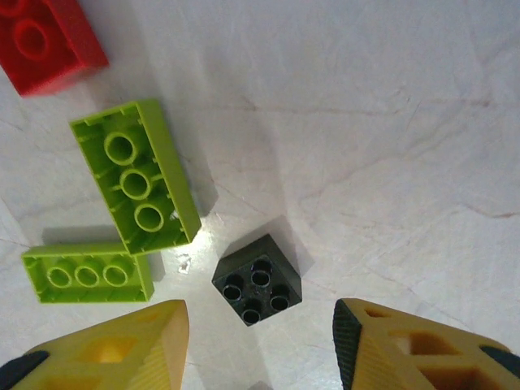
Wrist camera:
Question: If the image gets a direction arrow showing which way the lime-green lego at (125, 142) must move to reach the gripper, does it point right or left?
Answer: right

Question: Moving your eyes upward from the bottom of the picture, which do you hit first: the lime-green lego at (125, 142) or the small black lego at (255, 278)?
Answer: the small black lego

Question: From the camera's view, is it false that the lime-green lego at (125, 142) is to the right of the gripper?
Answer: yes

